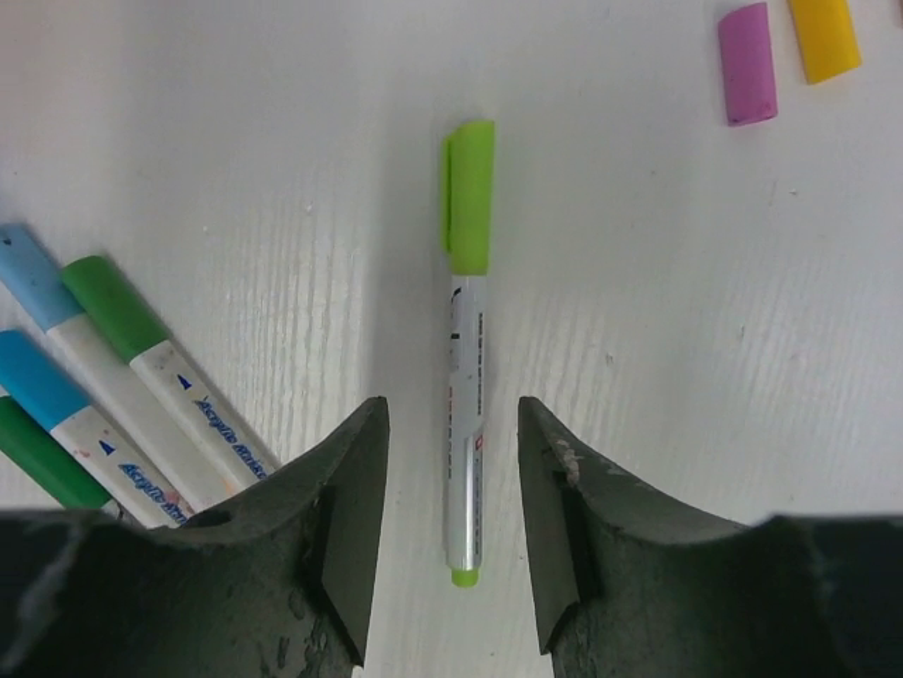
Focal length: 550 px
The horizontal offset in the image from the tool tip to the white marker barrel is 0.5 cm right.
